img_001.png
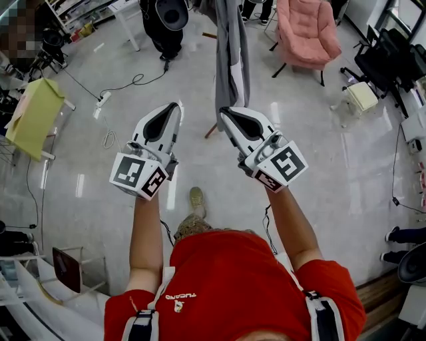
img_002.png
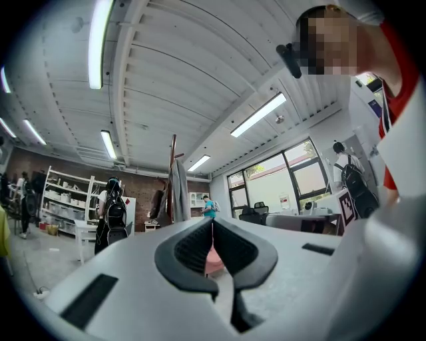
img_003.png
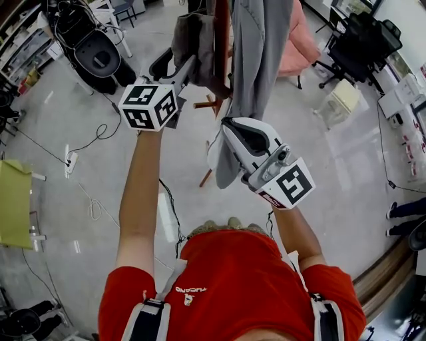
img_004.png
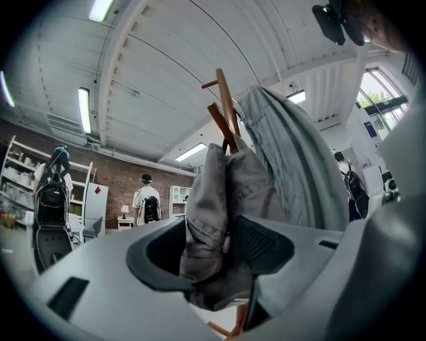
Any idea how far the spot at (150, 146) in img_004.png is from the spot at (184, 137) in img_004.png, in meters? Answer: 1.31
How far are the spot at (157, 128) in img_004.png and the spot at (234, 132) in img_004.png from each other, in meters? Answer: 2.57
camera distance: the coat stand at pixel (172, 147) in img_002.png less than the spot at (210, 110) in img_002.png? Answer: yes
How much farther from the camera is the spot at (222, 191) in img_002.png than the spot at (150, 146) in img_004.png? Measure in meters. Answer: 1.66
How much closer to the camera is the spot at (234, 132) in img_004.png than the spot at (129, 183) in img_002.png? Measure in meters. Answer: 3.03
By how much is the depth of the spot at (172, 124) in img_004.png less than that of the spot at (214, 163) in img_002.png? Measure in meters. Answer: 2.05
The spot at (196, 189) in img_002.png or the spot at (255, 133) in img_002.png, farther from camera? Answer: spot at (196, 189) in img_002.png
